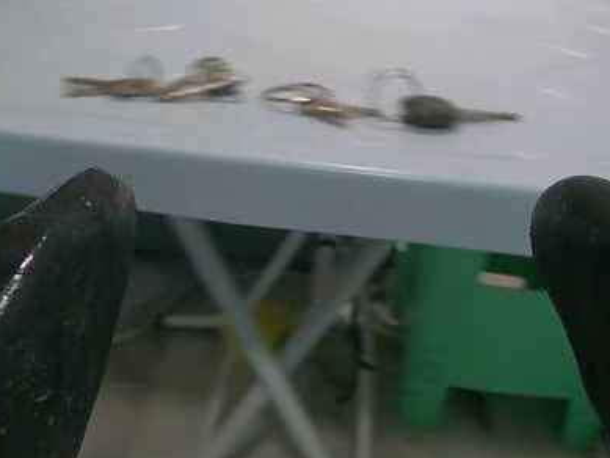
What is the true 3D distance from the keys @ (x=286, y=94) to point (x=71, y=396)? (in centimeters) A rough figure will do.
36 centimeters

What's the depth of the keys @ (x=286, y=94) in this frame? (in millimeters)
421 millimeters

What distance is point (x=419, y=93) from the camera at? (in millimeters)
437 millimeters

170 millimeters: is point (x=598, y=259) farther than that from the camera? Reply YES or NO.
NO

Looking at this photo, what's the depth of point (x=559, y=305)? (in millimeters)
99 millimeters

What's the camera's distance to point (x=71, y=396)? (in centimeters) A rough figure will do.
8 centimeters

